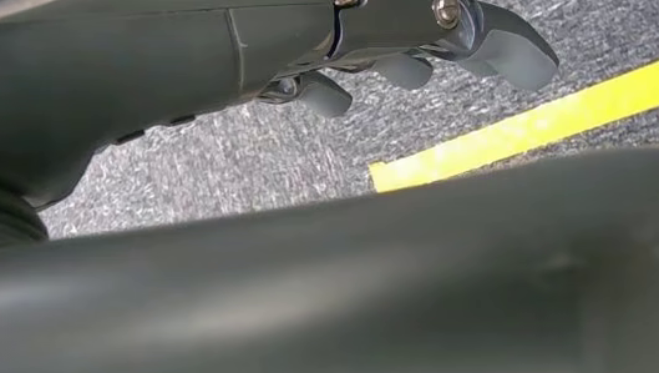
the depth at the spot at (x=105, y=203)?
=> That's 117.8 centimeters.
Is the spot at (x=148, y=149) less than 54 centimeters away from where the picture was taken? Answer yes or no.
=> no
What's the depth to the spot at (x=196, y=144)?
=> About 98.0 centimeters.
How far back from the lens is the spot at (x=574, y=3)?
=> Its depth is about 56.8 centimeters.
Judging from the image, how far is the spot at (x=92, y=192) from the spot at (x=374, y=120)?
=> It comes to 72.0 centimeters.
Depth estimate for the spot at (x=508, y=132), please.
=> Roughly 63.1 centimeters from the viewpoint.
